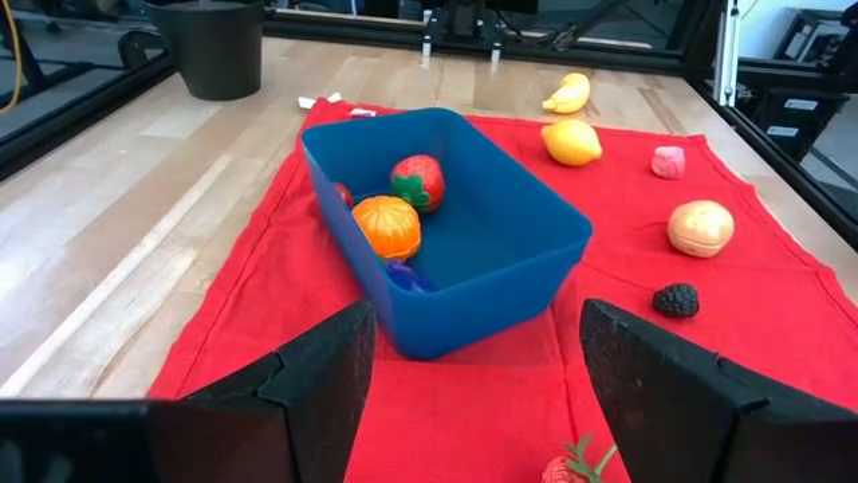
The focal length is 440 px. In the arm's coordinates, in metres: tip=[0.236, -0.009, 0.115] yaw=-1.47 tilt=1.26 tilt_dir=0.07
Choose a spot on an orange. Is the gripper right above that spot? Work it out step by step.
Orange: at (386, 224)
Going straight down, the gripper lands: below the picture
Offset right in the picture ≈ -0.033 m
Offset up in the picture ≈ 0.154 m
Picture right, in the arm's axes = (cos(yaw), sin(yaw)) = (cos(-1.47), sin(-1.47)) = (0.101, -0.995)
Picture up, in the arm's axes = (-sin(yaw), cos(yaw)) = (0.995, 0.101)
Move = offset right × picture right + offset up × picture up = -0.033 × (0.101, -0.995) + 0.154 × (0.995, 0.101) = (0.150, 0.048) m
Target = tip + move = (0.236, -0.009) + (0.150, 0.048) = (0.386, 0.039) m
Length of the move = √(0.150² + 0.048²) = 0.157 m
Lined up (within 0.02 m)? 0.157 ≥ 0.02, so no
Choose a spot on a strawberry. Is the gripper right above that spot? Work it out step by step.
Strawberry: at (417, 181)
Going straight down, the gripper lands: below the picture
Offset right in the picture ≈ -0.015 m
Offset up in the picture ≈ 0.208 m
Picture right, in the arm's axes = (cos(yaw), sin(yaw)) = (cos(-1.47), sin(-1.47)) = (0.101, -0.995)
Picture up, in the arm's axes = (-sin(yaw), cos(yaw)) = (0.995, 0.101)
Move = offset right × picture right + offset up × picture up = -0.015 × (0.101, -0.995) + 0.208 × (0.995, 0.101) = (0.205, 0.036) m
Target = tip + move = (0.236, -0.009) + (0.205, 0.036) = (0.441, 0.027) m
Length of the move = √(0.205² + 0.036²) = 0.208 m
Lined up (within 0.02 m)? 0.208 ≥ 0.02, so no
